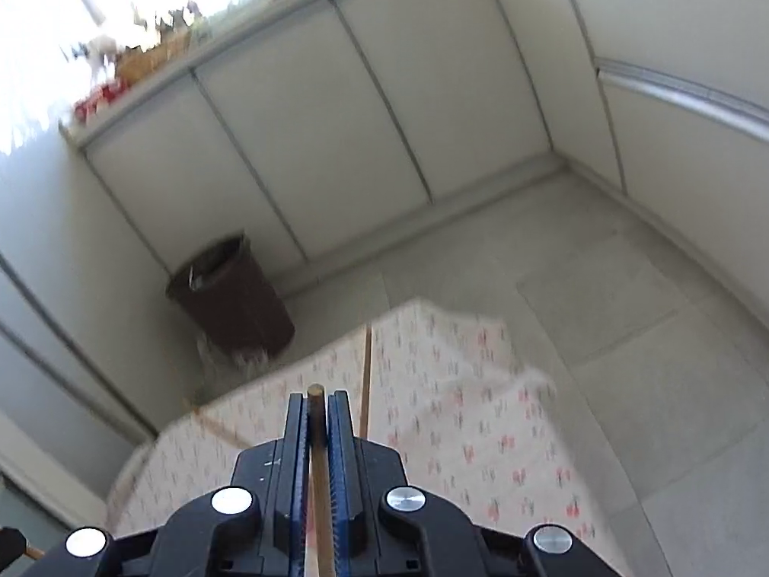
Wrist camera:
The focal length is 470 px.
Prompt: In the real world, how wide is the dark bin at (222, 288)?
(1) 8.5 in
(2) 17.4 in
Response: 1

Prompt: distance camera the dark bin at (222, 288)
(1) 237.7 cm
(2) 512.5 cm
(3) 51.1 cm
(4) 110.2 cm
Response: 4

